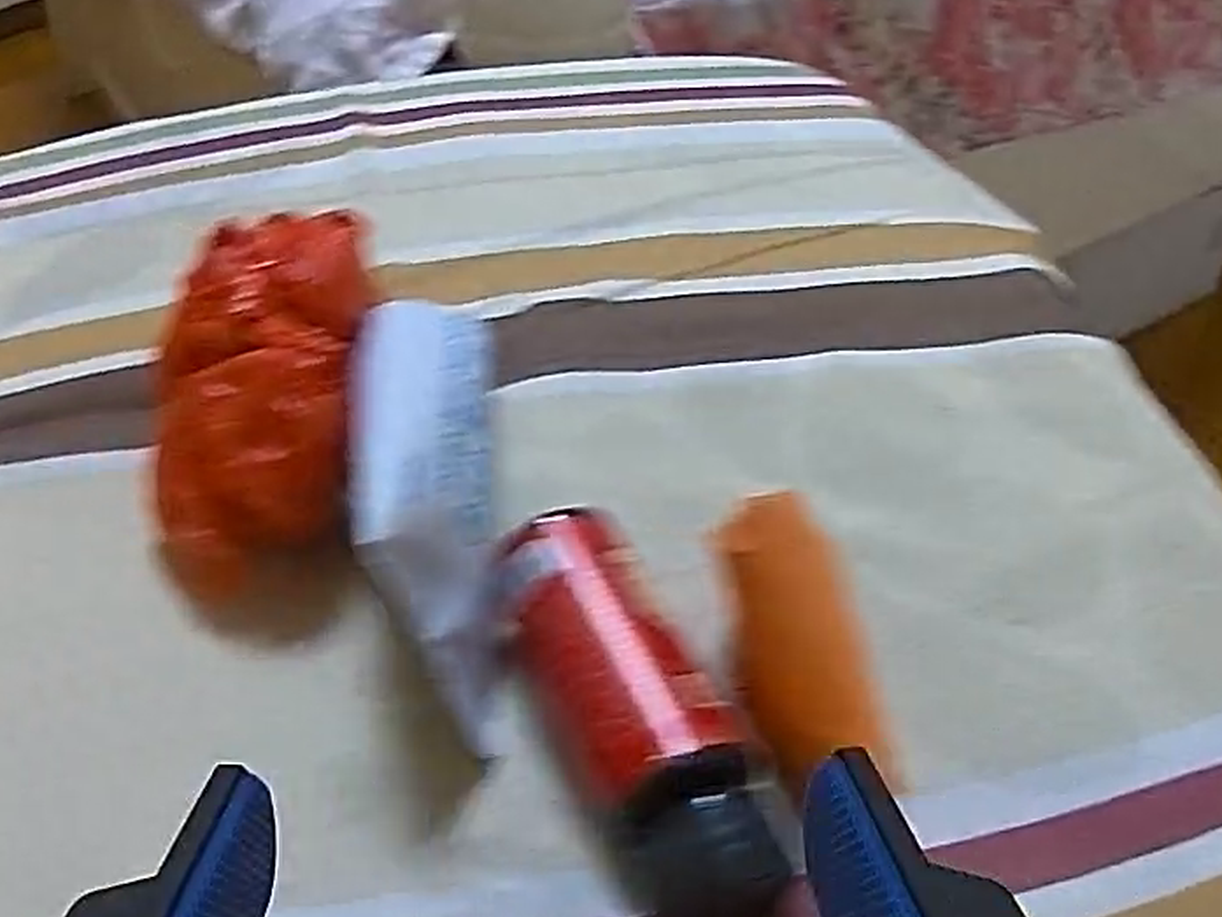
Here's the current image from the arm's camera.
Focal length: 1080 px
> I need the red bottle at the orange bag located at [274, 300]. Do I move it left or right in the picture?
left
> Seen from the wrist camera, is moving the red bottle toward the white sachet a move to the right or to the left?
left
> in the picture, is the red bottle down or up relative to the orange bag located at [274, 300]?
down
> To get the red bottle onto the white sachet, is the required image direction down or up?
up
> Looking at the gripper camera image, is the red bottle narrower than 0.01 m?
no
